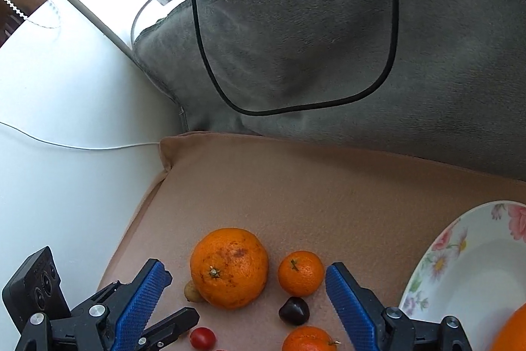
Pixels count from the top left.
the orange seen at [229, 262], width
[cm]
6.8 cm

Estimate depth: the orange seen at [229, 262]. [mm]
180 mm

